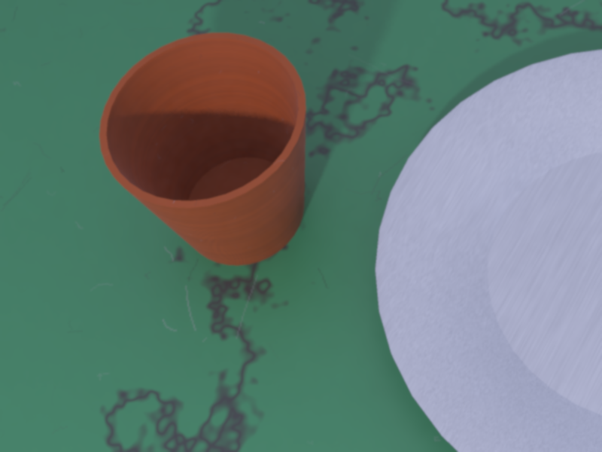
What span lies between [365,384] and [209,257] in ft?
0.303

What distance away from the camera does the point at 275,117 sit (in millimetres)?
383

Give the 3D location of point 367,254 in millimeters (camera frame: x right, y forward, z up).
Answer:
(30, 387, -13)

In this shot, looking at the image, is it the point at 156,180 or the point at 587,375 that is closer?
the point at 587,375

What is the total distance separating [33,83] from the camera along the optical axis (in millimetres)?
468

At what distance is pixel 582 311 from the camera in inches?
13.96

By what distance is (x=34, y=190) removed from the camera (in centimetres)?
43.4

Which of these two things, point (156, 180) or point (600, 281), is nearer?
point (600, 281)

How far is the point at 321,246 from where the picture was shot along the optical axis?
0.393 meters

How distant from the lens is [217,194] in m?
0.410

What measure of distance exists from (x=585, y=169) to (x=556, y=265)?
50 millimetres

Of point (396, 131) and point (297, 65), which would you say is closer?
point (396, 131)

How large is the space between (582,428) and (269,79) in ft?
0.620

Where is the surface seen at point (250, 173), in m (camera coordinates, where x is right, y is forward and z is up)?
(-0.024, 0.413, 0.025)

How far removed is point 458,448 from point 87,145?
24.2 cm

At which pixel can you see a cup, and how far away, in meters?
[213,143], 0.407 meters

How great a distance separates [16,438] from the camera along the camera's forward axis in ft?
1.222

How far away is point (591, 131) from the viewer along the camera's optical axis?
390mm
